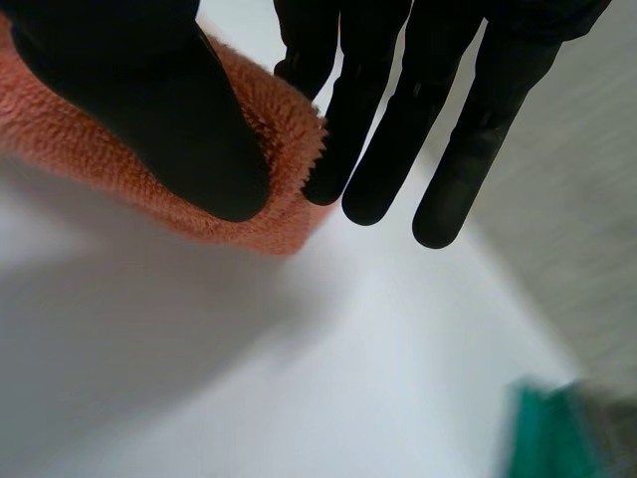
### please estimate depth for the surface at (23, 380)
~104 mm

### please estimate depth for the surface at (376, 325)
~236 mm

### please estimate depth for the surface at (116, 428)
~113 mm

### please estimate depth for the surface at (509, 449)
~260 mm

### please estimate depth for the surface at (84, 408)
~110 mm

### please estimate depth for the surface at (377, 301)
~251 mm

